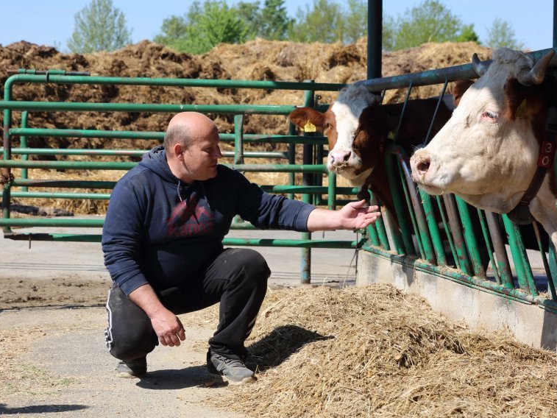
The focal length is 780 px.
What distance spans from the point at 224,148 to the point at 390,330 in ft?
44.0

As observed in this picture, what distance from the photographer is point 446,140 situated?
10.8ft

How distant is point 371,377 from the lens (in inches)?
132

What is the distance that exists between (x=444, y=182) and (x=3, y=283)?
465 centimetres

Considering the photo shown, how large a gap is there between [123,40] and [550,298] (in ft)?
176

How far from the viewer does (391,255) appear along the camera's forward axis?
5541mm

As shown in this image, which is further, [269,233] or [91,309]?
[269,233]

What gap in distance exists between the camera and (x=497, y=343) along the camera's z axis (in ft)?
12.6

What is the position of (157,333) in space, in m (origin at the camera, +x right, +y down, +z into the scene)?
(-0.54, 0.55, 3.46)

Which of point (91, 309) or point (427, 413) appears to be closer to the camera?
point (427, 413)

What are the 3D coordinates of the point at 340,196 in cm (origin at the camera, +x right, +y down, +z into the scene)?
(105, -21, 1322)

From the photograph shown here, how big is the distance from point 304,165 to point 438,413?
359 centimetres

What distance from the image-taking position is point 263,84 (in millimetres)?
6305

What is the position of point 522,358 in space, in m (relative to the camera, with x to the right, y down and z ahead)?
(1.13, 0.69, 3.61)

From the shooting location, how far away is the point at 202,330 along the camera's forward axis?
5.09 meters

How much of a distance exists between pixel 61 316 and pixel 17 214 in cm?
635

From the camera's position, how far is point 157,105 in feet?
19.6

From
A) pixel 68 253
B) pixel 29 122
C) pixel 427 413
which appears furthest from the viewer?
pixel 29 122

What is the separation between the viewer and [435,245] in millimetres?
4884

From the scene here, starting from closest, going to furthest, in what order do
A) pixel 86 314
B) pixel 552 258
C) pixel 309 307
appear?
pixel 552 258, pixel 309 307, pixel 86 314

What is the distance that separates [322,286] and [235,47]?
16235mm

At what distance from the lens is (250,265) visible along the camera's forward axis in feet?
13.0

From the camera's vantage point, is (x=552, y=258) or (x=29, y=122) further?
(x=29, y=122)
